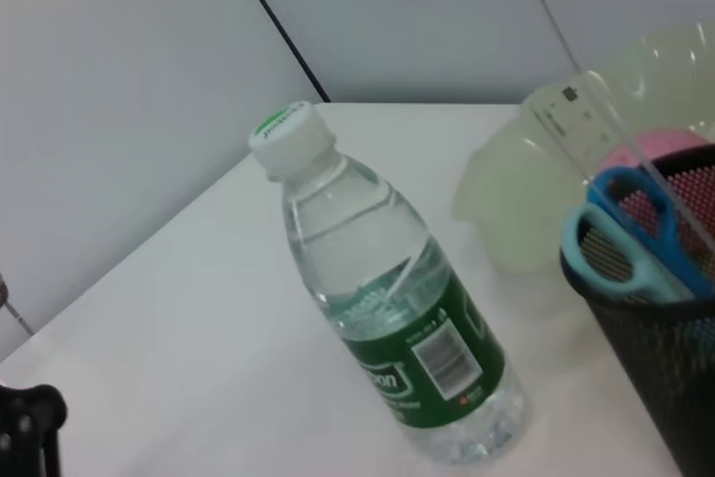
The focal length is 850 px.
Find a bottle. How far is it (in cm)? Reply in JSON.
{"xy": [391, 319], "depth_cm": 35.6}
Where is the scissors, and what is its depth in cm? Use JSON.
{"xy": [631, 230], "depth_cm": 30.0}
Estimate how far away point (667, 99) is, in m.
0.503
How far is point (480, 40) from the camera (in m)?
0.676
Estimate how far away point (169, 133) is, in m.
0.894
